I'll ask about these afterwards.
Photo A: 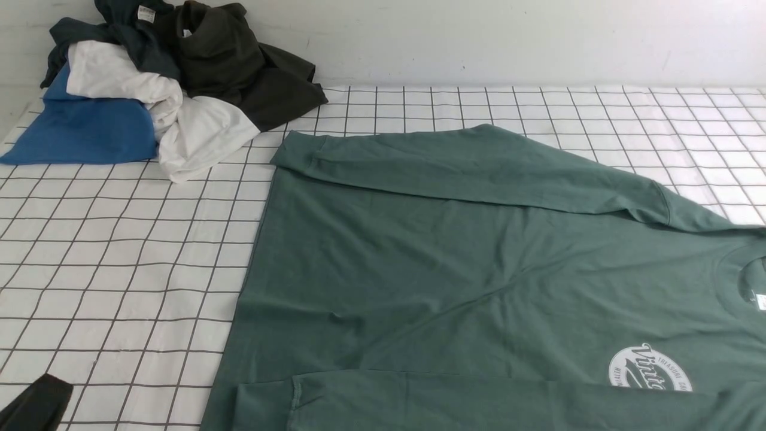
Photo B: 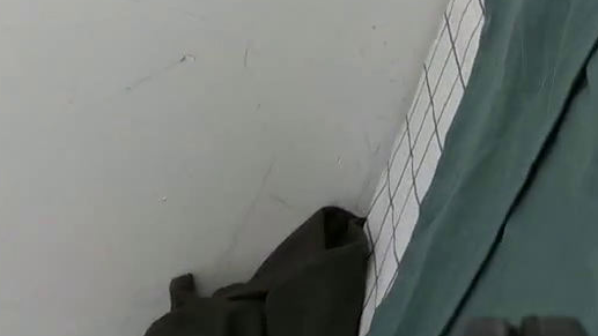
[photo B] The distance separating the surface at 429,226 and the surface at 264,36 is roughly 0.25 metres.
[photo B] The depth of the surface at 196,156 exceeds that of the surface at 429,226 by 0.23 metres.
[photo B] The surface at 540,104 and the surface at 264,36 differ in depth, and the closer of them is the surface at 540,104.
